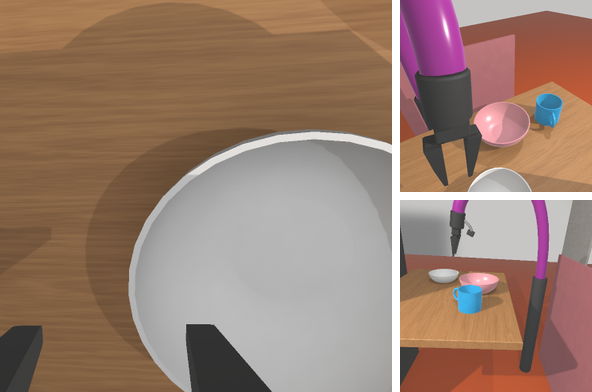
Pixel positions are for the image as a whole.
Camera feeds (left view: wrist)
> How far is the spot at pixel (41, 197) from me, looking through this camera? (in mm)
273 mm
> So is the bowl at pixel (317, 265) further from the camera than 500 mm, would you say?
Nope
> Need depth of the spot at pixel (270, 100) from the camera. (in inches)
9.6 in
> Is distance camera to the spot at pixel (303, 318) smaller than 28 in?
Yep
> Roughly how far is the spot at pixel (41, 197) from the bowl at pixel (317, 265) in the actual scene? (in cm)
15.3 cm
